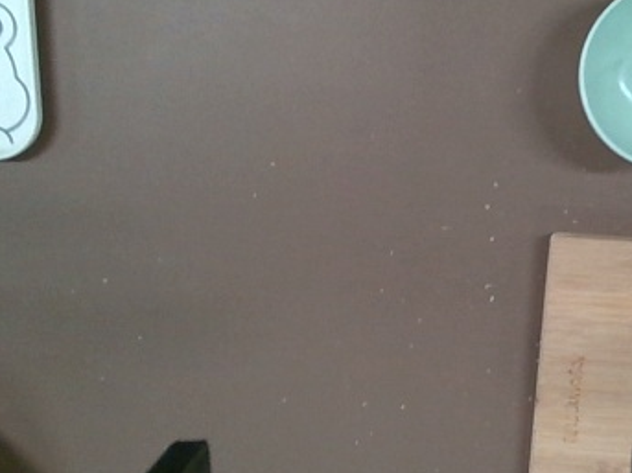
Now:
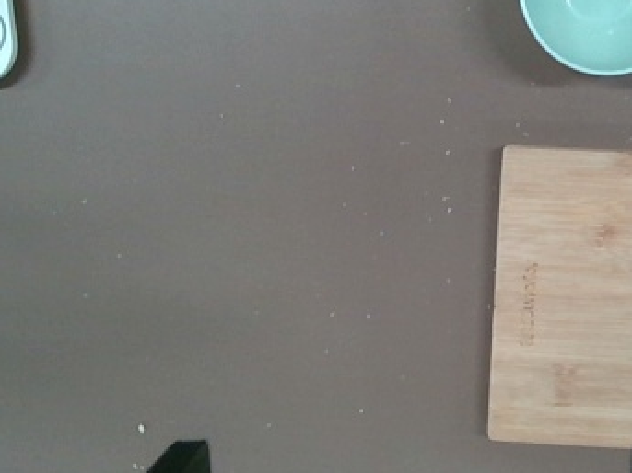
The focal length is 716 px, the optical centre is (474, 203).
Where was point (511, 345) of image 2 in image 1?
[553, 441]
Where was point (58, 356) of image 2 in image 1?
[70, 441]
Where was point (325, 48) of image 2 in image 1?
[366, 128]
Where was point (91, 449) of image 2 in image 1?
out of view
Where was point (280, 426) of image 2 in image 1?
out of view
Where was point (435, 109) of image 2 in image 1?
[481, 194]
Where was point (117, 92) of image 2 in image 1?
[144, 168]
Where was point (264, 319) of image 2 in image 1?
[292, 407]
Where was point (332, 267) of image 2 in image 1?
[366, 355]
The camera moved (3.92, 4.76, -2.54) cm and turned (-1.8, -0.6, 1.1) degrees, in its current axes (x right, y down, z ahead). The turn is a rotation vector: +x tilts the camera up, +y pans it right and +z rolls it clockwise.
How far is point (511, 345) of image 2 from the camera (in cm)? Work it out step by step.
Same point in image 1: (553, 441)
Lens distortion: small
Without the rotation = (553, 441) rotated by (1.8, 0.6, -1.1) degrees = (564, 415)
Shift in y = 415 - 345 = 70 px
Pixels from centre = 415 - 203 = 212 px
Depth = (focal length · move down - pixels from centre · move ahead) / shift = (716 · 4.76 - 212 · (-2.54)) / 70 = (3408.16 - (-538.48)) / 70 = 3946.64 / 70 = 56.4 cm
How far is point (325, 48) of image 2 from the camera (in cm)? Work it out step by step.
Same point in image 1: (366, 128)
Lens distortion: small
Without the rotation = (366, 128) rotated by (1.8, 0.6, -1.1) degrees = (372, 107)
Shift in y = 107 - 48 = 59 px
Pixels from centre = 107 - 203 = -96 px
Depth = (focal length · move down - pixels from centre · move ahead) / shift = (716 · 4.76 - (-96) · (-2.54)) / 59 = (3408.16 - 243.84) / 59 = 3164.32 / 59 = 53.6 cm
